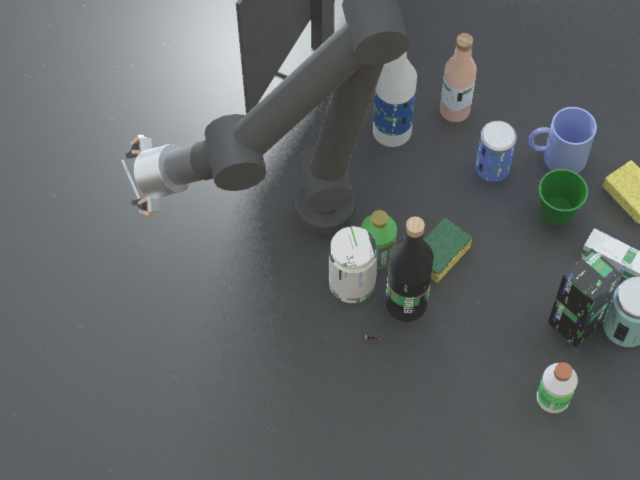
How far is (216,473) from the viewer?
96.84 inches

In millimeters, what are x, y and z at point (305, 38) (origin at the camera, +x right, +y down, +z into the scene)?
(-29, -407, 2877)

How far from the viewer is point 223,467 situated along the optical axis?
2465 mm

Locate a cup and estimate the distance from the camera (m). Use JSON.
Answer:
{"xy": [561, 196], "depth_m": 2.705}

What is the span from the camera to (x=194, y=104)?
9.239ft

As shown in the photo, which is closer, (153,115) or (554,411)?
(554,411)

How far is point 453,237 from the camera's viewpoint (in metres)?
2.629

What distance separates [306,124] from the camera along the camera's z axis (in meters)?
2.793

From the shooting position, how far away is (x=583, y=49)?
9.426 ft

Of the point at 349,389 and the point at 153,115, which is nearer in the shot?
the point at 349,389

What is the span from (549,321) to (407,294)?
28.2 centimetres

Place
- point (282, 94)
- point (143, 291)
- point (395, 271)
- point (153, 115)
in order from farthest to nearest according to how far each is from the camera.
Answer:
point (153, 115) → point (143, 291) → point (395, 271) → point (282, 94)

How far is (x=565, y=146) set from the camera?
2648mm

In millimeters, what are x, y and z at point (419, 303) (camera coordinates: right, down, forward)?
(177, 113, 2535)

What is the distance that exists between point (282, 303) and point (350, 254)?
194 mm

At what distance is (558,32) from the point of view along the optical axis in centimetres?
289.3

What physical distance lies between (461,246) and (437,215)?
0.103 meters

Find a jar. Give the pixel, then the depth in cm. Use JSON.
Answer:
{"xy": [352, 264], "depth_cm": 248.2}

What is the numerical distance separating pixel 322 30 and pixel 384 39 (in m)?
0.637
